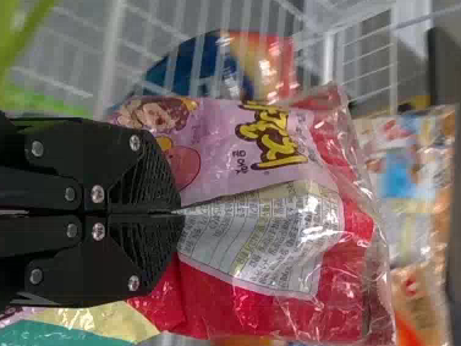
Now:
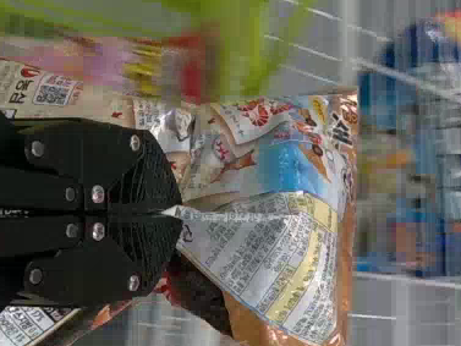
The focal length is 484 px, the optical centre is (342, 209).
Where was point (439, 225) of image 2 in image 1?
hidden
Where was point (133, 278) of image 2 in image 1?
on the gripper
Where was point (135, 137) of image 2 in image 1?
on the gripper
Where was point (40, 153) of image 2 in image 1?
on the gripper
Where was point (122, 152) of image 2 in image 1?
on the gripper
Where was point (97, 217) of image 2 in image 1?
on the gripper
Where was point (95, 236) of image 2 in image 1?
on the gripper
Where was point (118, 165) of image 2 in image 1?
on the gripper
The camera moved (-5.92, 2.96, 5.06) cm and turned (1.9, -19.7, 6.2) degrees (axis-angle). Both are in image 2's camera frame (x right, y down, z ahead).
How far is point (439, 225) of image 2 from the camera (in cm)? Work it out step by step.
Match in image 1: hidden, so can't triangulate
Depth ≈ 46.1 cm
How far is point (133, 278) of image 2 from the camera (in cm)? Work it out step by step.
Match in image 1: it moves with the camera, so can't triangulate
Depth ≈ 14.3 cm
